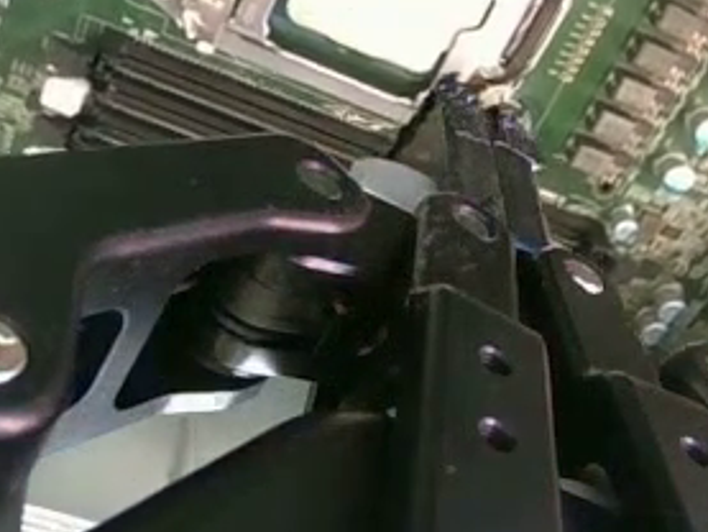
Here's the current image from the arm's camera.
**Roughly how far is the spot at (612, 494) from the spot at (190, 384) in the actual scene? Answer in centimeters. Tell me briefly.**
The straight-line distance between the spot at (612, 494) and the spot at (190, 384) is 4.3 cm.

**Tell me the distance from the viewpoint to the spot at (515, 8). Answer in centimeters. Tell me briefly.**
Measured from the camera, the spot at (515, 8) is 23.4 cm away.

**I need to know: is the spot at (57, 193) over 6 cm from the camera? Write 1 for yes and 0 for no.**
1

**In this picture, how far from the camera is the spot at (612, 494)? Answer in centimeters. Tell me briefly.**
From the viewpoint of this photo, the spot at (612, 494) is 9.3 cm away.

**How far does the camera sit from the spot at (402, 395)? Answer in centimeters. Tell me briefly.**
The camera sees the spot at (402, 395) at a depth of 8.9 cm.

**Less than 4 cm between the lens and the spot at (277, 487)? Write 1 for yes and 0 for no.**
0

